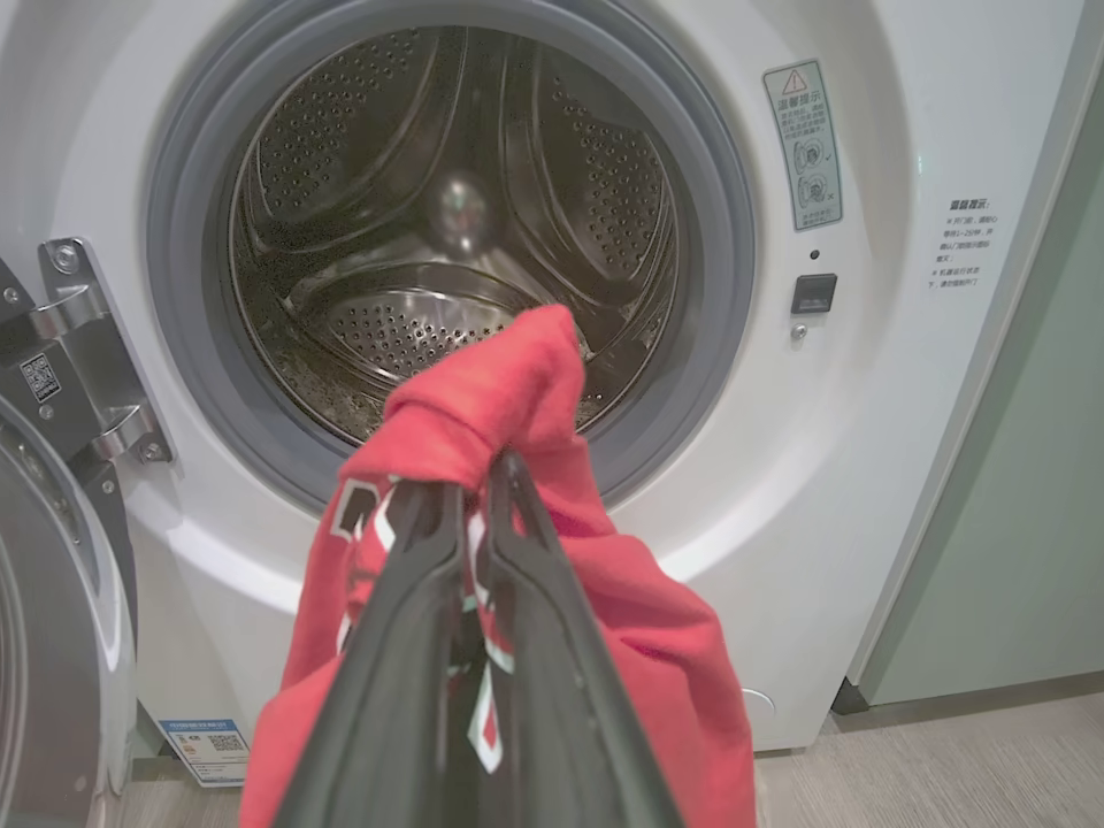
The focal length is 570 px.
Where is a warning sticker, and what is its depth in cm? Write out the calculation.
Location: (795, 82)
Edge pixels: (790, 66), (824, 224)
Span in pixels = sqrt((824 - 790)^2 + (224 - 66)^2) = 162 px
True span: about 8.1 cm
Distance from the camera = focal length * true span / span in pixels = 570 * 8.1 / 162 = 28.5 cm
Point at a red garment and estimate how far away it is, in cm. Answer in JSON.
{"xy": [492, 400], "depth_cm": 9.6}
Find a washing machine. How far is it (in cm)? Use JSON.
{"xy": [197, 205], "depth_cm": 28.9}
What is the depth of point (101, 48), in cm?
25.0
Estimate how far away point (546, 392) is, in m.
0.108
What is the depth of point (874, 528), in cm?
38.8
